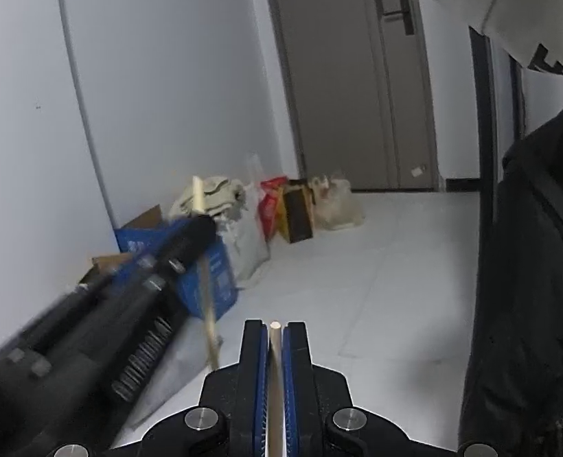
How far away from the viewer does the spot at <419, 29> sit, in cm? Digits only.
196
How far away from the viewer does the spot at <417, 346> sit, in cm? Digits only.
114
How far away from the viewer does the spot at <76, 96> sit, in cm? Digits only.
118
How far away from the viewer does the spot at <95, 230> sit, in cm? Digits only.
127
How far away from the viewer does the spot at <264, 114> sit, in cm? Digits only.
235
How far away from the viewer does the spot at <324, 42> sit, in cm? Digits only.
221
